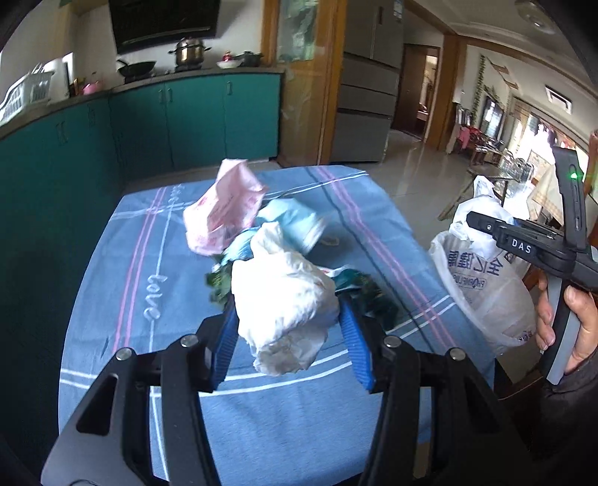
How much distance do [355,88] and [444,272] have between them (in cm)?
177.0

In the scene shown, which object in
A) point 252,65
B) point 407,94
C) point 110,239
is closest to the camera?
point 110,239

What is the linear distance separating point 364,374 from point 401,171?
2355 mm

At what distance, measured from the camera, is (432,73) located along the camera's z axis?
3108mm

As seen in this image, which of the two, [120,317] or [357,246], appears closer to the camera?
[120,317]

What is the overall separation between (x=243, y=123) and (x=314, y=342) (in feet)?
5.765

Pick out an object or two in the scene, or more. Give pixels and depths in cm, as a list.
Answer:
- pink packet (224, 209): 29.7 cm
- light-blue wrapper (295, 220): 25.8 cm
- crumpled white tissue wad (284, 299): 9.7 cm
- blue striped tablecloth (123, 270): 26.0 cm

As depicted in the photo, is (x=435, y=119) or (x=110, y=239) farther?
(x=435, y=119)

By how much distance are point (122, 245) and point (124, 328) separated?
6.24 inches

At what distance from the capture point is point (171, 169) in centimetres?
153.7

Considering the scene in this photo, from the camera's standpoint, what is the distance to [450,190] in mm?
1832

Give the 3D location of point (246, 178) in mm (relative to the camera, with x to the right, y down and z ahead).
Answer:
(-61, -87, 311)

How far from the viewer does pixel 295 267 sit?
0.109 m

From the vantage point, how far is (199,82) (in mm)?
1217

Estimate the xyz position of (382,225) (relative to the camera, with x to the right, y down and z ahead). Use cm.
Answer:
(16.0, -2.6, 37.2)

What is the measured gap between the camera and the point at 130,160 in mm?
1329

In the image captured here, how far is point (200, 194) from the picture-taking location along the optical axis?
421 mm

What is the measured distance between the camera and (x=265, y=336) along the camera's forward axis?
0.300 ft
